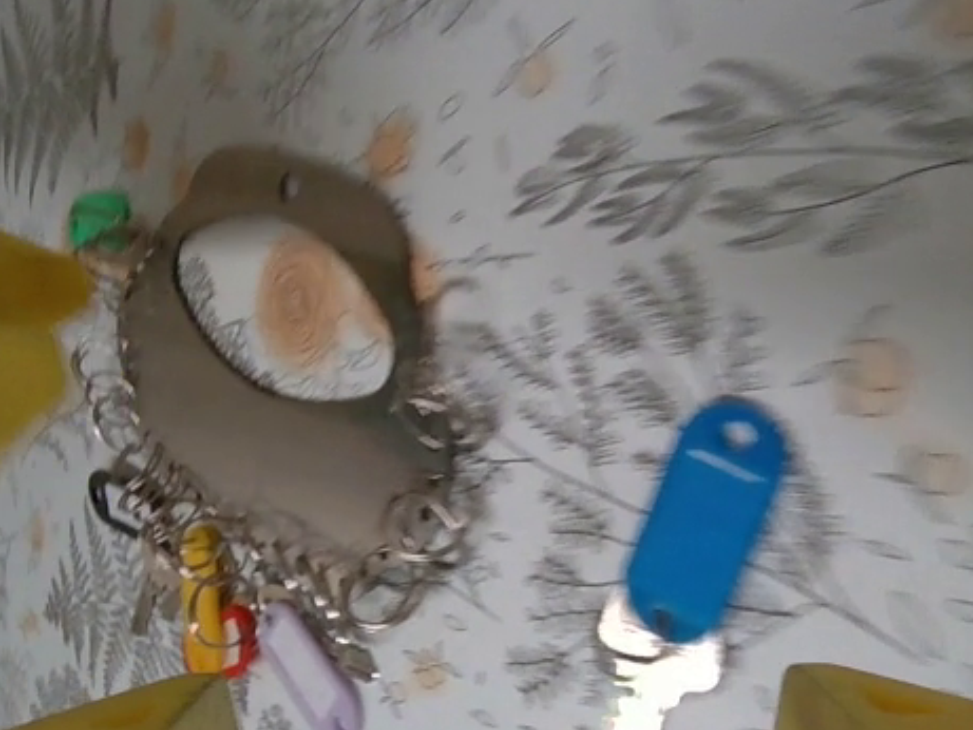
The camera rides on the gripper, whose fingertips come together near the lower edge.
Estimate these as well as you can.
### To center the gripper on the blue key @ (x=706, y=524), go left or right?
Right

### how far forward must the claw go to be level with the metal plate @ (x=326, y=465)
Roughly 13.6cm

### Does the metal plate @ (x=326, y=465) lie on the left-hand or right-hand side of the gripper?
Left

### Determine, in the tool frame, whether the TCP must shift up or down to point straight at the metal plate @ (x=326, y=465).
Down

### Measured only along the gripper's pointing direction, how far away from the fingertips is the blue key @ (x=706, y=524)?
Roughly 6.2cm

